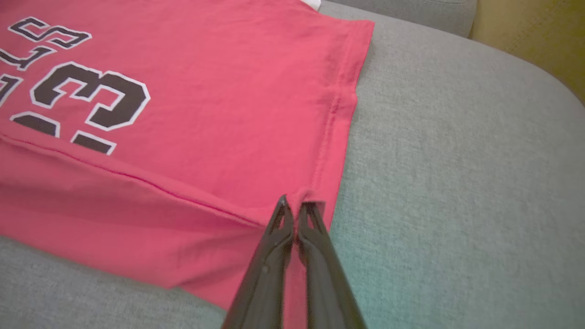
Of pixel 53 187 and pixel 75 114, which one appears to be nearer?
pixel 53 187

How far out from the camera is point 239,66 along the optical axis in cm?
17.6

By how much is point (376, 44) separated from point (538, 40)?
281 mm

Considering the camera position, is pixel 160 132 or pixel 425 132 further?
pixel 425 132

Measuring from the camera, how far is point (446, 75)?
0.20m

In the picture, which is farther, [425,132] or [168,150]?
[425,132]

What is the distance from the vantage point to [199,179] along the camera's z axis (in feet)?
0.45

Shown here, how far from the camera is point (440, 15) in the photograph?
327mm

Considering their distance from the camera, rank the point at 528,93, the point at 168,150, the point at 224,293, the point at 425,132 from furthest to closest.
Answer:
the point at 528,93 → the point at 425,132 → the point at 168,150 → the point at 224,293

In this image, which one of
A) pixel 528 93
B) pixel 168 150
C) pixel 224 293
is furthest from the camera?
pixel 528 93

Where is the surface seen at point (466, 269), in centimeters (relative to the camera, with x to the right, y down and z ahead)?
(11.0, 5.5, 13.9)

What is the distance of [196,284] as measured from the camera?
122mm

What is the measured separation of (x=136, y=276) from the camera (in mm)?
120

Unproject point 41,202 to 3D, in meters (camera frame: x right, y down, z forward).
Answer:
(-0.147, 0.011, 0.125)

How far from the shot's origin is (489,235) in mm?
149

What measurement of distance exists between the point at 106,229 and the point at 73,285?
0.03 metres

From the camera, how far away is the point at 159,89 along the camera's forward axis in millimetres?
160

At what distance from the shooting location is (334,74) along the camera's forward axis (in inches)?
7.01

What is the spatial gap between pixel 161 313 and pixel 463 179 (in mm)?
212

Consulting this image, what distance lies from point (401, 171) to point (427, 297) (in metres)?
0.08

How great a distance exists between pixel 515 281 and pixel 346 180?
129 millimetres

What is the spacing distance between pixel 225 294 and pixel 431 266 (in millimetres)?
124

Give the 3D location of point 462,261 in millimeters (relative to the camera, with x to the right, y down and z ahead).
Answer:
(108, 50, 140)
